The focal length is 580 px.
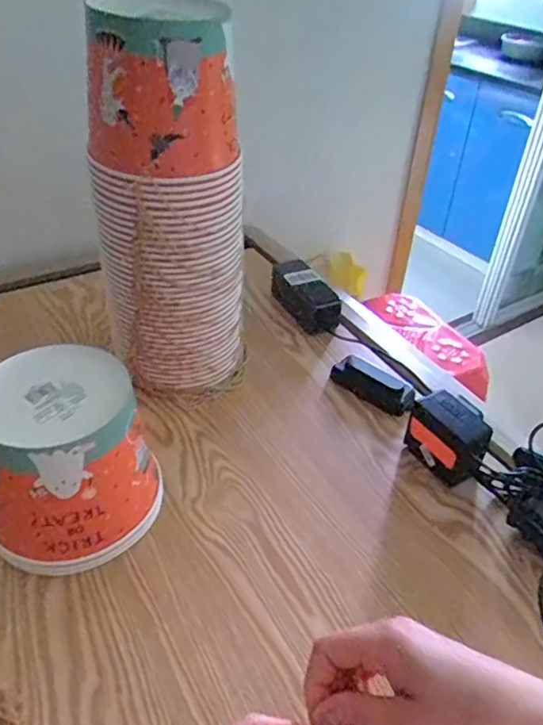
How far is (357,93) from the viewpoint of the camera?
149.5 cm

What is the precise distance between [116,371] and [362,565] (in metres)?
0.295

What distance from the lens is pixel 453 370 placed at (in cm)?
109.9

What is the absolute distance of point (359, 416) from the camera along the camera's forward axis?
0.714m

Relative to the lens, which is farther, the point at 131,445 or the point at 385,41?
the point at 385,41

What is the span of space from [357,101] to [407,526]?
1.258 m

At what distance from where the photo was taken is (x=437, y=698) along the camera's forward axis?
30.9cm

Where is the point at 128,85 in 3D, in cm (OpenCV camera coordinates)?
(-12.8, -24.7, 51.0)

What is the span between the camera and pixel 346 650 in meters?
0.326

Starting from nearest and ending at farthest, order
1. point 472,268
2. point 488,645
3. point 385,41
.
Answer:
point 488,645 → point 385,41 → point 472,268

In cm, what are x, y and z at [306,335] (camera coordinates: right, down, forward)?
(5.0, -3.8, 82.6)

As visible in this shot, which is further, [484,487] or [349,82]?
[349,82]

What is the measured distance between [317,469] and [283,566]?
0.130m

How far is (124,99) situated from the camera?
0.518 metres

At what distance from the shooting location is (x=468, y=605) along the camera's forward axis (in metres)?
0.530

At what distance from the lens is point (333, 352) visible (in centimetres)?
79.8

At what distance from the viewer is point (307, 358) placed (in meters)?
0.791

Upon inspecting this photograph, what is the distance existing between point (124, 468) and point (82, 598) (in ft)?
0.391

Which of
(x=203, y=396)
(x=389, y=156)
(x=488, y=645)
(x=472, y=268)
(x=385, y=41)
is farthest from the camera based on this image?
(x=472, y=268)

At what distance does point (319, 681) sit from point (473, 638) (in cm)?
24.6

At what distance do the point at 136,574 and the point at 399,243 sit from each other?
130.0cm

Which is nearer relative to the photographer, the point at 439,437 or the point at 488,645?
the point at 488,645

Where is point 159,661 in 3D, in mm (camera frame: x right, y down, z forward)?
(-91, 243, 479)
